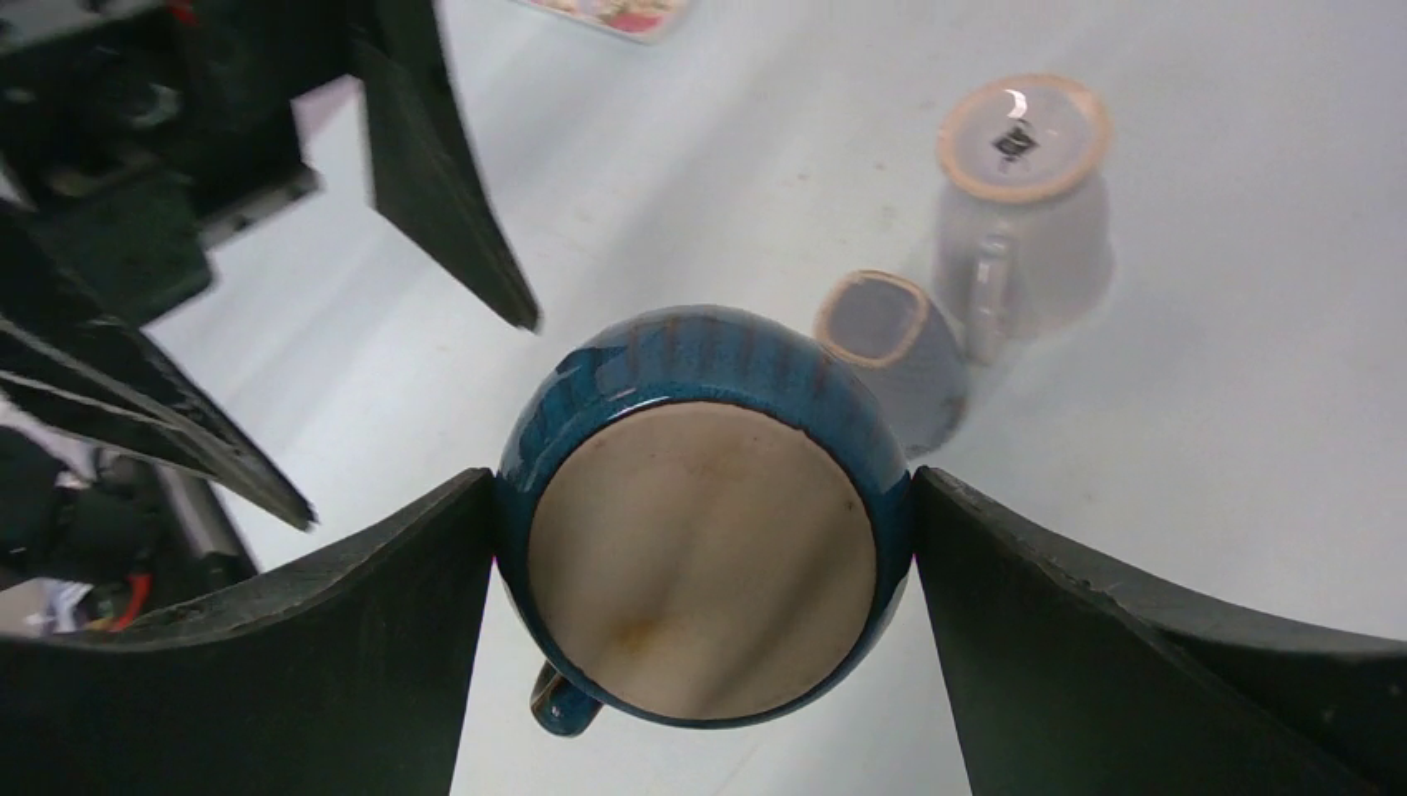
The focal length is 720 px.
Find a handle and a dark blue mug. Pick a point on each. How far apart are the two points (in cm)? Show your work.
Handle: pixel (564, 708), depth ≈ 14.9 cm
Dark blue mug: pixel (705, 543), depth ≈ 12.1 cm
Difference in the image plane ≈ 5.0 cm
Depth difference = 14.9 - 12.1 = 2.8 cm
Total distance = sqrt(difference in the image plane^2 + depth difference^2) = sqrt(5.0^2 + 2.8^2) = 5.7 cm
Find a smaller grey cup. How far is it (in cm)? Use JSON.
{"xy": [881, 327], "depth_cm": 28.8}
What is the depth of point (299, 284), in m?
0.598
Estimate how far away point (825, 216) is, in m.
0.428
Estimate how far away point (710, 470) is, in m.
0.119
